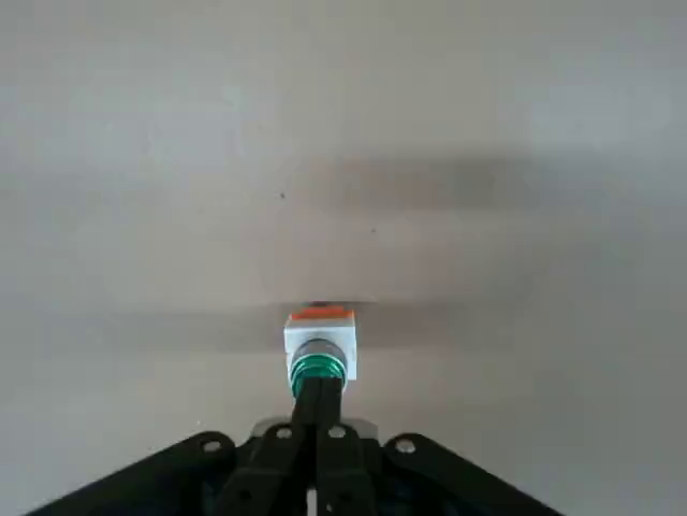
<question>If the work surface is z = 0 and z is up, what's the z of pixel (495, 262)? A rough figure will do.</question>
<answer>Roughly 0.00m.</answer>
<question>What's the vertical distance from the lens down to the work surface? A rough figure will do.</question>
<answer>Roughly 0.25m.</answer>
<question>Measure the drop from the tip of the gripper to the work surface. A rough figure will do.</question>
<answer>Roughly 0.11m.</answer>
